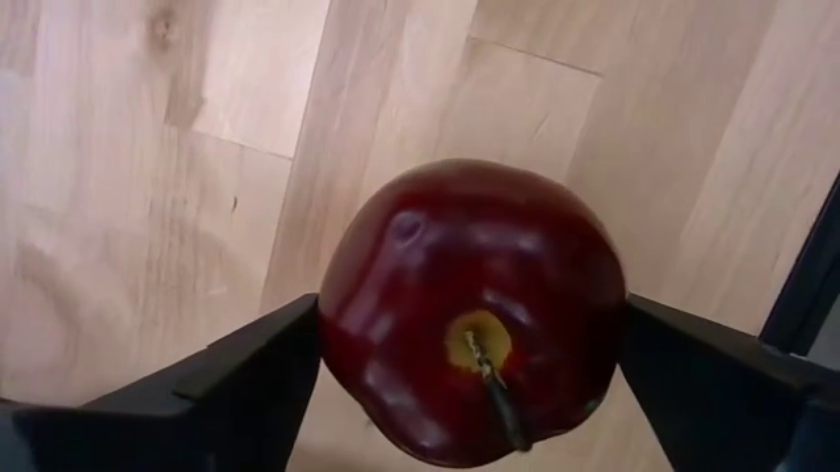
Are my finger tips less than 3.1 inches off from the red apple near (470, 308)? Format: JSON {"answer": true}
